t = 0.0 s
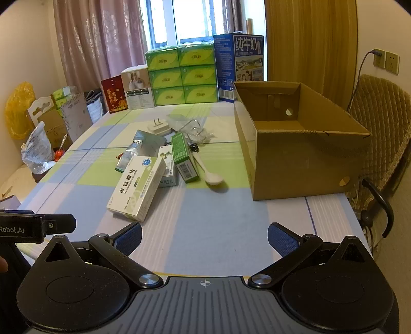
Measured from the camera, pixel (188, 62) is 63.1 centimeters away.
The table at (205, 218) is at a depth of 30.6 centimeters.
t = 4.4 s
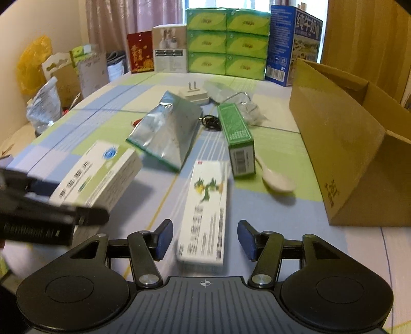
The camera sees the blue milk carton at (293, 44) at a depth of 43.4 centimeters.
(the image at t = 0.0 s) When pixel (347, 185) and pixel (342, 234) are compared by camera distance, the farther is pixel (347, 185).
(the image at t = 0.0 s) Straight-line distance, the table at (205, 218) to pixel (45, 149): 130.2 centimeters.
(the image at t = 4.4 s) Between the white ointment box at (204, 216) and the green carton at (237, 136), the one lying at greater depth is the green carton.
